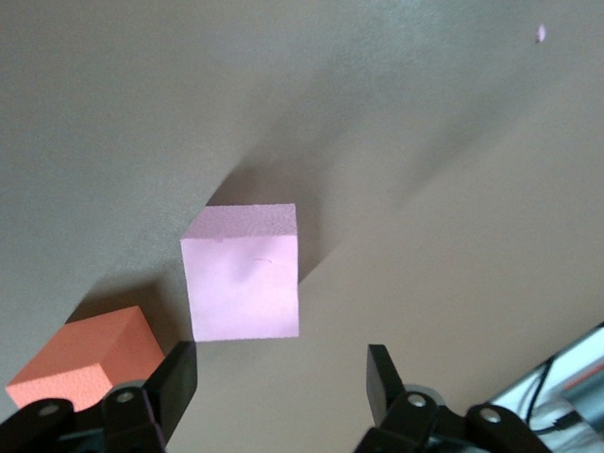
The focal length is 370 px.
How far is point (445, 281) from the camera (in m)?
0.269
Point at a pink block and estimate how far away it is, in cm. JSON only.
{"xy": [240, 249], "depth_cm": 19.0}
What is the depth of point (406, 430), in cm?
9.3
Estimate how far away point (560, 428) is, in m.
0.326
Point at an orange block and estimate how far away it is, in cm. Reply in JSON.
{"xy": [97, 353], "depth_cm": 21.6}
